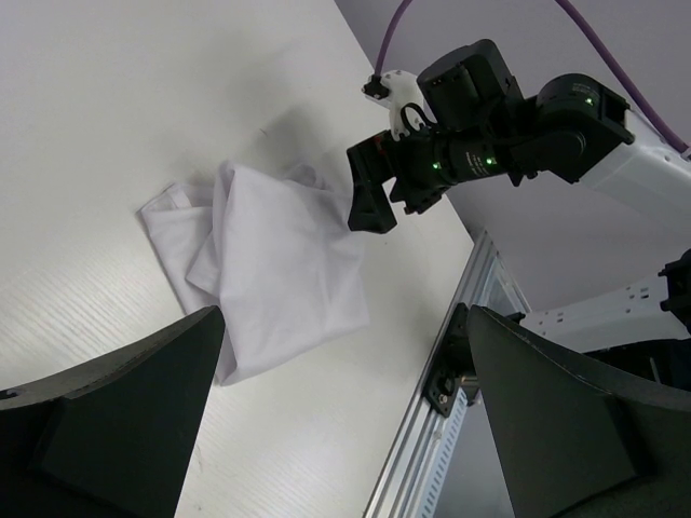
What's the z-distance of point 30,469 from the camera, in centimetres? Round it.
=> 6
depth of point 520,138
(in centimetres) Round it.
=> 36
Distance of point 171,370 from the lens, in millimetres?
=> 108
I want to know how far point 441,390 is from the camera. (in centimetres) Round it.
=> 66
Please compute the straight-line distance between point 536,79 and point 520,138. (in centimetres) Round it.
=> 38
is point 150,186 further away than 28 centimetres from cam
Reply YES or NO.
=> YES.
